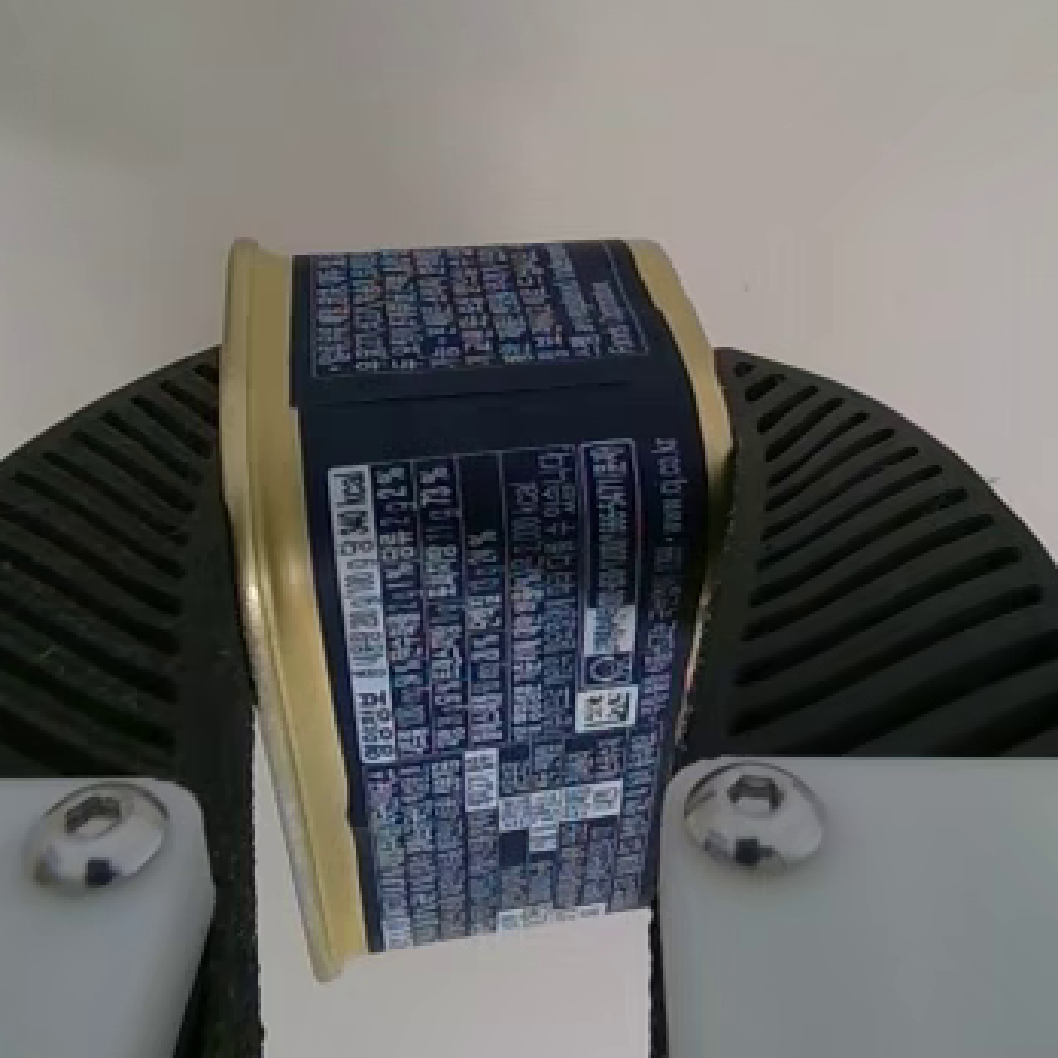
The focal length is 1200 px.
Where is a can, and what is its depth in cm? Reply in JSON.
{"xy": [475, 436], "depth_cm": 10.3}
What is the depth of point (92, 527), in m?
0.094
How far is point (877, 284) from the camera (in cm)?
24.7
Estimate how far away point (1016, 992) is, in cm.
5.4
